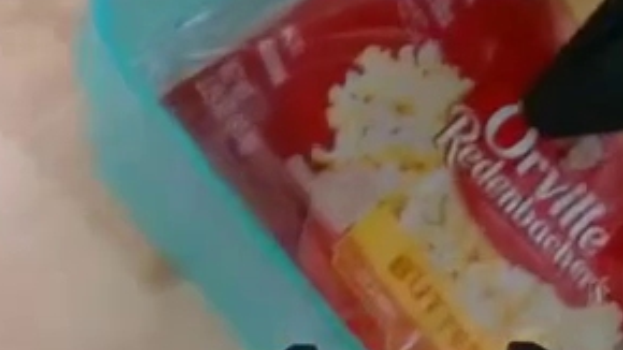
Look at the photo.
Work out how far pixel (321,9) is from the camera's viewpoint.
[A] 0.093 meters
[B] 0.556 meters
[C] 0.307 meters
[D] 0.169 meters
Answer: D
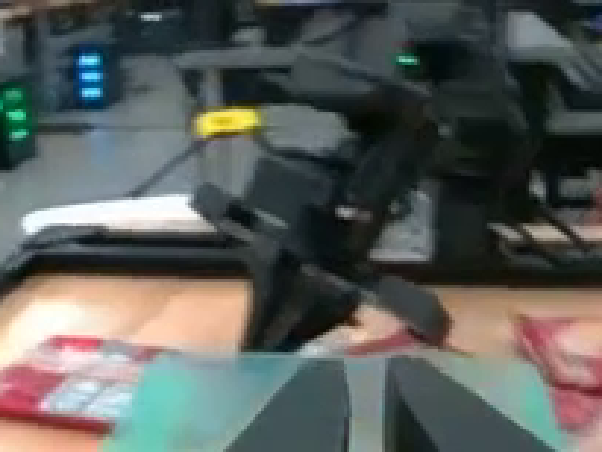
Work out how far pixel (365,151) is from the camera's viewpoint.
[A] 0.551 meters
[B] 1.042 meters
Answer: A
